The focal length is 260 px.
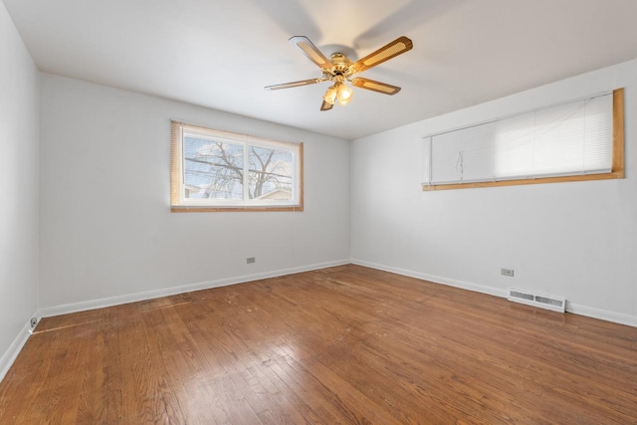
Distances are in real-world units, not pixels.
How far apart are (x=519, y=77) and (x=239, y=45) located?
114 inches

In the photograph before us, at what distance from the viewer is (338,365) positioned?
1.86 m

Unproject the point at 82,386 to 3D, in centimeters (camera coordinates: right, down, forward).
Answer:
(-147, 108, 165)

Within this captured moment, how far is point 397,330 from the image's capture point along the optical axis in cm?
241

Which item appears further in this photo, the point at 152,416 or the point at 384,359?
the point at 384,359

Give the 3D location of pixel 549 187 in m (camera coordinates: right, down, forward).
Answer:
(2.63, -0.28, 3.01)

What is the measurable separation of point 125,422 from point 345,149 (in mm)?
4946

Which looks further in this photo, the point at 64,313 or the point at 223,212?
the point at 223,212

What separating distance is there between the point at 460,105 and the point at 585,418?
3422mm

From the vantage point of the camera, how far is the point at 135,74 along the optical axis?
2.76 meters

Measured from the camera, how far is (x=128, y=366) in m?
1.86

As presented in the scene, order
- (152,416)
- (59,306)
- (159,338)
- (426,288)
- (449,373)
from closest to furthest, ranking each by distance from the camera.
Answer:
(152,416)
(449,373)
(159,338)
(59,306)
(426,288)

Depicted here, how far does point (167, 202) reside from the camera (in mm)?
3412

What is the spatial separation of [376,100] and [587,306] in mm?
3242

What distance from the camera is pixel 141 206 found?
324 centimetres

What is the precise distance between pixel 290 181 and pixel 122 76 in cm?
262

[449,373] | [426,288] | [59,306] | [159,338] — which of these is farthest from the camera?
[426,288]

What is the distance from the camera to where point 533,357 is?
1.97 meters

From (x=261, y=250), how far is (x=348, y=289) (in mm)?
1520

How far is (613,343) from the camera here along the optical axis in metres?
2.17

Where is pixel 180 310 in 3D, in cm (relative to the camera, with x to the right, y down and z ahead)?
(-151, 107, 291)

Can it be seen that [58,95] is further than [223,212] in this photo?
No

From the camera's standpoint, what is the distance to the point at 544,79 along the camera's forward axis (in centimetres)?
289
